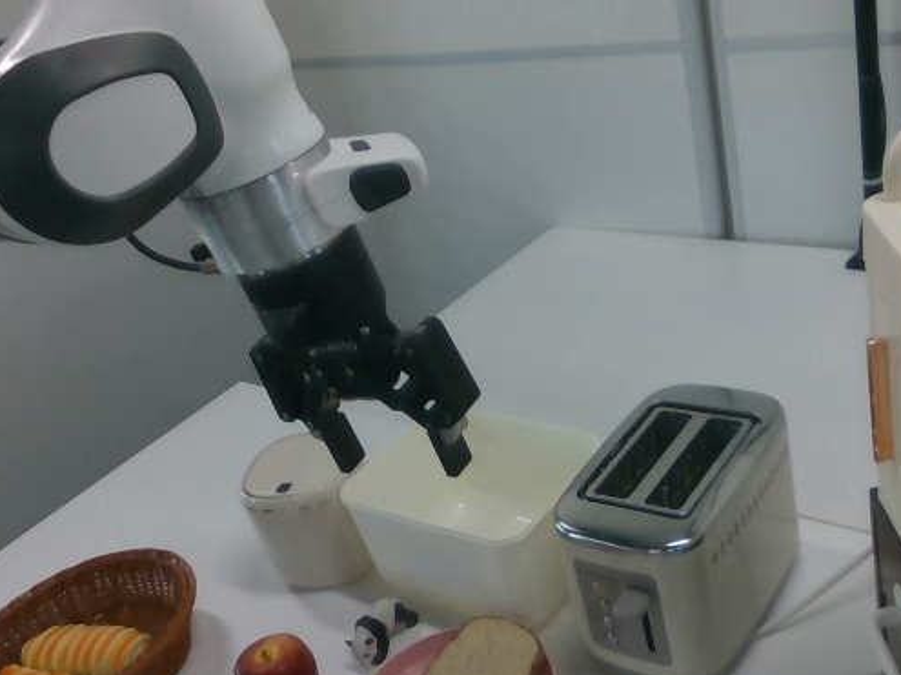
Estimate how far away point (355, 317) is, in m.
0.633
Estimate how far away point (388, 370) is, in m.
0.656
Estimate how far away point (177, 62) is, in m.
0.528
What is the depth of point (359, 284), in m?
0.632
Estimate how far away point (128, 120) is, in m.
0.511
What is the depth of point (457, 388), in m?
0.663
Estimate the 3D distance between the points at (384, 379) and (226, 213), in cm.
13.6
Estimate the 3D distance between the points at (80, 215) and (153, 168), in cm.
4.0
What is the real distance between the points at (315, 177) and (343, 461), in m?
0.214
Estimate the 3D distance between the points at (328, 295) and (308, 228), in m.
0.042
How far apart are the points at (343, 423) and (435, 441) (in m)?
0.092
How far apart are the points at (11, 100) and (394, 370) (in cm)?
25.7
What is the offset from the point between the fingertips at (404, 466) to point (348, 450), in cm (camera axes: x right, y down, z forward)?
-4.0, -1.0, 1.8
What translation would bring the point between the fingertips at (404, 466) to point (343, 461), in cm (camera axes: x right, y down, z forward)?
-4.3, -0.3, 1.4
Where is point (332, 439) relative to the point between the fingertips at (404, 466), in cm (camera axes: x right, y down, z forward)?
-4.9, -1.8, 0.6
